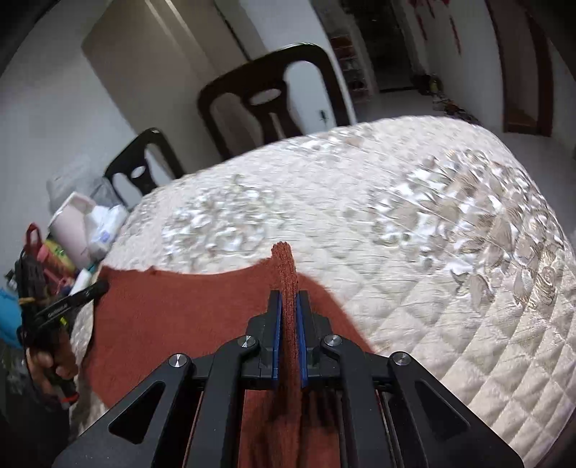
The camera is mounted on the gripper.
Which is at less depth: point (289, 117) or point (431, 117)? Point (431, 117) is the nearer one.
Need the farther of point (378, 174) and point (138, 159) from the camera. Point (138, 159) is further.
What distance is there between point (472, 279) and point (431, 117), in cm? Around 28.6 cm, point to point.
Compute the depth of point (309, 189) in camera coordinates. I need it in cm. I'd estimate 25.4 cm.
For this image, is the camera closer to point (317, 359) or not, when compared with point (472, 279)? yep
